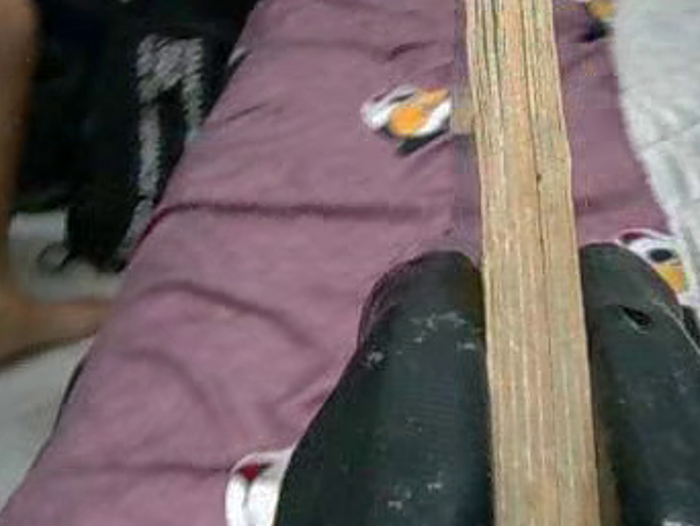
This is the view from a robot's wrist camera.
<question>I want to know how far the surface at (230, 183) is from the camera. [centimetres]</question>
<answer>75.2 centimetres</answer>
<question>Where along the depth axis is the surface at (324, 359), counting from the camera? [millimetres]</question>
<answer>574 millimetres</answer>
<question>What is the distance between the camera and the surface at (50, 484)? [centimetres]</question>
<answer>53.0 centimetres</answer>
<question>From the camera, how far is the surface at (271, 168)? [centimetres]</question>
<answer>76.6 centimetres</answer>
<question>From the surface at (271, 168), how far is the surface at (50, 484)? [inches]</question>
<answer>13.3 inches</answer>
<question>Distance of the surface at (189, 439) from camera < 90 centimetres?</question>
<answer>Yes</answer>
